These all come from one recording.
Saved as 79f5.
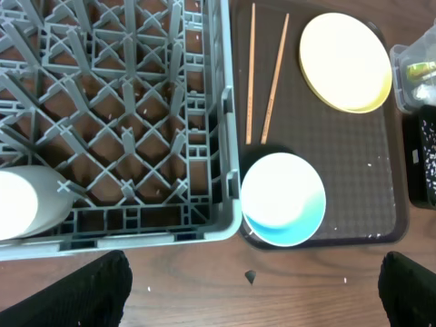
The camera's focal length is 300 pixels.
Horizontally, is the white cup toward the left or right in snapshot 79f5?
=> left
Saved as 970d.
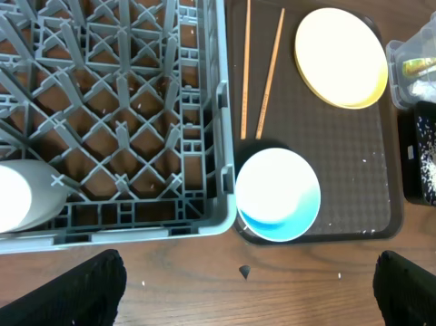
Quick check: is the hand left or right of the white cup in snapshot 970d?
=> right
